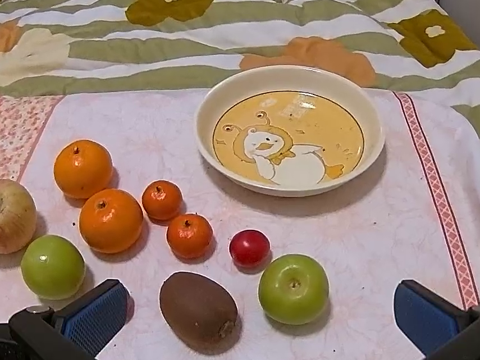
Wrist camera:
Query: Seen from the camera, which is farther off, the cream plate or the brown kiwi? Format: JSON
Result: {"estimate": "cream plate"}
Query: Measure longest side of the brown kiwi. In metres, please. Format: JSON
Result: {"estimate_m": 0.072}
